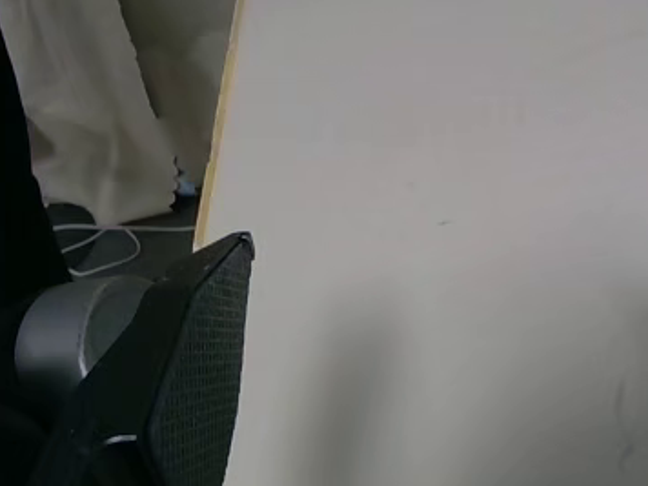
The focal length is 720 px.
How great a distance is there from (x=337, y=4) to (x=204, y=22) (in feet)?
2.96

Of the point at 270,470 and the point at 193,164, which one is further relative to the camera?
the point at 193,164

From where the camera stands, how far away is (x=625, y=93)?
9.97 inches

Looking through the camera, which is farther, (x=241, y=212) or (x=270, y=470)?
(x=241, y=212)

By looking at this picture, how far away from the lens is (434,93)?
10.85 inches

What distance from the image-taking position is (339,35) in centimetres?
32.4

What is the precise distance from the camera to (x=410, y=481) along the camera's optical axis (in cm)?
16.2

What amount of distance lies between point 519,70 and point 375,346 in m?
0.14

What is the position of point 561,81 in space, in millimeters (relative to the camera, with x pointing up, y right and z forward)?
(63, 92, 266)

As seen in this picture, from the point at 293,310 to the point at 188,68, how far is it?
3.653 ft

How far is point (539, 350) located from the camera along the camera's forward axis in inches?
7.10

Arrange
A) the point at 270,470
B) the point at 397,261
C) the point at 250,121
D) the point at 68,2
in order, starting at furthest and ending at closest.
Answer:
the point at 68,2, the point at 250,121, the point at 397,261, the point at 270,470

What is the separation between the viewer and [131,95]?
1268mm

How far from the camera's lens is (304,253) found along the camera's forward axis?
22.4cm

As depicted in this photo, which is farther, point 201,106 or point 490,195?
point 201,106

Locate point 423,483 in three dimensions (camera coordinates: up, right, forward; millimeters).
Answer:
(-54, 22, 161)

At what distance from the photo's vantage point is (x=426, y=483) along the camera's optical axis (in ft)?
0.53

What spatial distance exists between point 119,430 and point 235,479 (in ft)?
0.31

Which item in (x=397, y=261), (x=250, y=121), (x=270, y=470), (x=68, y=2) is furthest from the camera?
(x=68, y=2)

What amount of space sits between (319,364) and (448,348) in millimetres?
34

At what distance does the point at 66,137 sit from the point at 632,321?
1.31 metres

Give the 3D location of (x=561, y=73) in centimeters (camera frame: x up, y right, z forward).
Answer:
(6.6, 9.3, 27.0)

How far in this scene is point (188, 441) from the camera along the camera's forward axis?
96 millimetres
